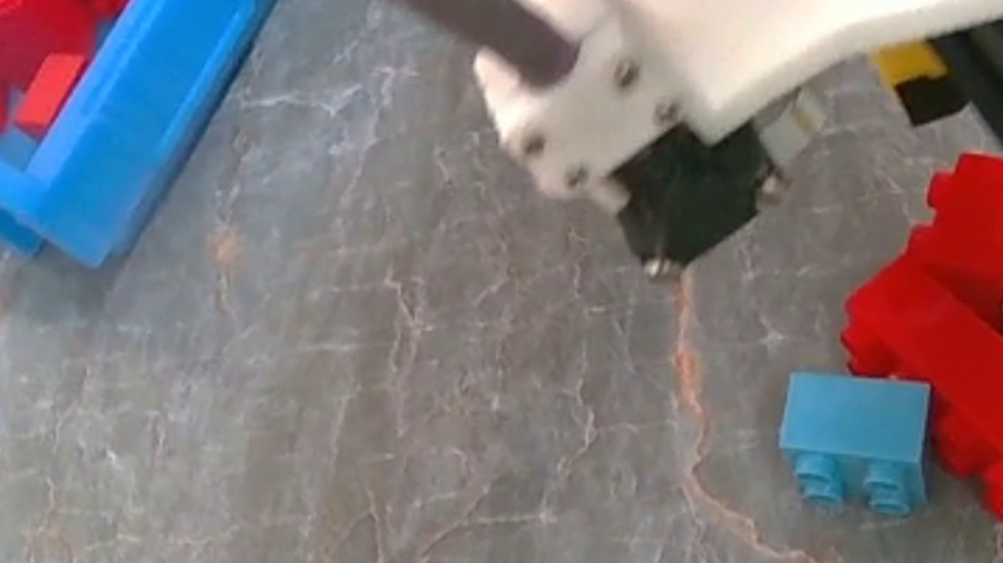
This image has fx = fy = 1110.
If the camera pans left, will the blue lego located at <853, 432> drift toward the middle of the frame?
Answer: no
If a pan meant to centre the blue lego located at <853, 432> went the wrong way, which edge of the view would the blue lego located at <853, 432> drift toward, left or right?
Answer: right
